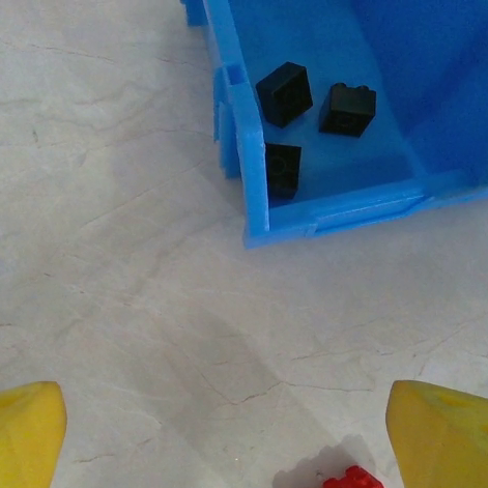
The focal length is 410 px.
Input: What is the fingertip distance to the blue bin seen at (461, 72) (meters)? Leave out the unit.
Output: 0.241
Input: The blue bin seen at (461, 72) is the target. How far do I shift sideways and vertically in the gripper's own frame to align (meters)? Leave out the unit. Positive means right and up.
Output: [0.139, 0.063]
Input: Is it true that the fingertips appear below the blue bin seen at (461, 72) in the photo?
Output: yes
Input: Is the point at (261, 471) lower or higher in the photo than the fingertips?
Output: lower
